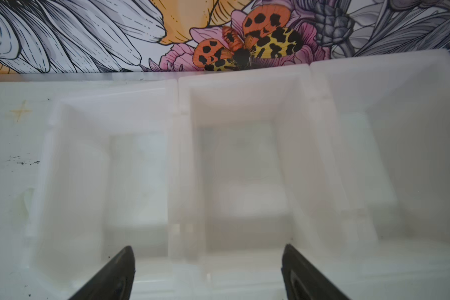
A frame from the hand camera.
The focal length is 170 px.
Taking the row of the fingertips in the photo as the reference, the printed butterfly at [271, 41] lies above it.
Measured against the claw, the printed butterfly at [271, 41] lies right.
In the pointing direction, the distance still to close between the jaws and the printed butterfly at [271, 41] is 8 in.
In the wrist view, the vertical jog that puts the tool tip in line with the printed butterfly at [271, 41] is 5 in up.
